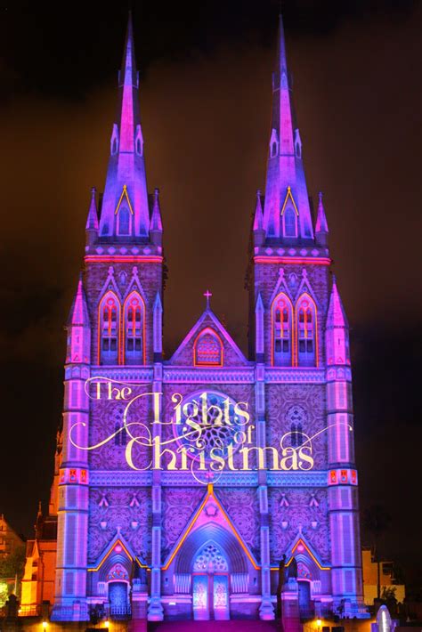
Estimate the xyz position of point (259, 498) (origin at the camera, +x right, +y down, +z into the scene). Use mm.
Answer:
(2398, 9043, 58781)

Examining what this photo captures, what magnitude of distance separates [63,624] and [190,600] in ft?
20.6

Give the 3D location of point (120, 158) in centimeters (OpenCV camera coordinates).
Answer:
(-494, -860, 6506)

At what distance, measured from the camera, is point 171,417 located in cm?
6028

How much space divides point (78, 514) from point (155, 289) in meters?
12.2

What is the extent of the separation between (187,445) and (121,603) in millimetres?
8360

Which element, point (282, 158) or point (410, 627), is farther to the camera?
point (282, 158)

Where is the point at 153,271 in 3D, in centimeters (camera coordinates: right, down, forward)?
(-300, -235, 6216)

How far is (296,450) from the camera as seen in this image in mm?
60125

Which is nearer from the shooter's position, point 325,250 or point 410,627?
point 410,627

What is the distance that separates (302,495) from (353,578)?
4.75 m

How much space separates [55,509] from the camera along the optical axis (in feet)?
258

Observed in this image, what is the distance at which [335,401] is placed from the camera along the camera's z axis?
2371 inches

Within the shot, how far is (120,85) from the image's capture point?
220 feet

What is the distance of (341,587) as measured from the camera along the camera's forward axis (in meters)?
57.7

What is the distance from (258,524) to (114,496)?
23.9 feet

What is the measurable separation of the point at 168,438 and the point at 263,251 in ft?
36.5

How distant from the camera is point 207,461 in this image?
5969cm

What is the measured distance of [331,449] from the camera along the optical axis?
59844mm

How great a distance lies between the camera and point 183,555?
58.1m
